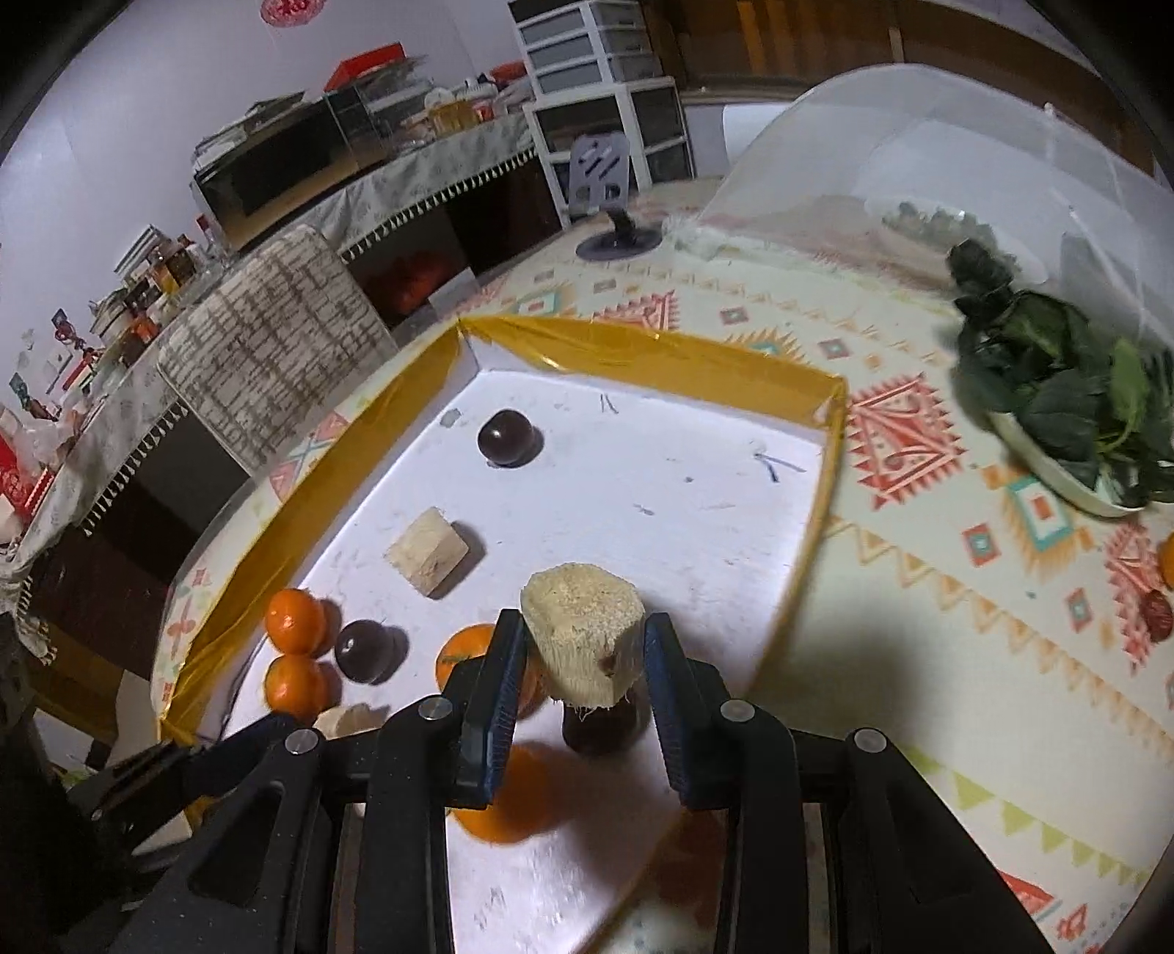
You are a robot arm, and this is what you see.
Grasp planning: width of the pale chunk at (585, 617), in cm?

2.9 cm

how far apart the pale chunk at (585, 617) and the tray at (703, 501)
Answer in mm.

95 mm

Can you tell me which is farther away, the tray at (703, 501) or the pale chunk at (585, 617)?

The tray

